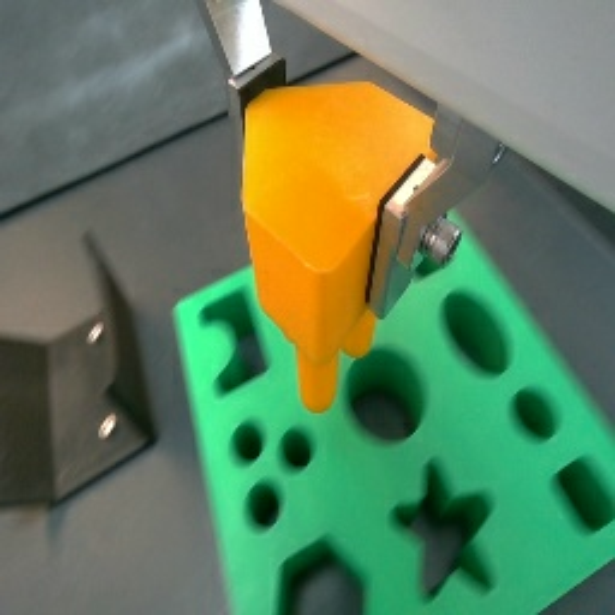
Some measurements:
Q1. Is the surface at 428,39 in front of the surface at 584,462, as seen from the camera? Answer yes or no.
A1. yes

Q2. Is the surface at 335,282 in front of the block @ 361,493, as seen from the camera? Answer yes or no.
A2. yes

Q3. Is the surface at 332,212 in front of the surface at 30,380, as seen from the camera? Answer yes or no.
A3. yes

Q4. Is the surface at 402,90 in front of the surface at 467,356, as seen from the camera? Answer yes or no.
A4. no

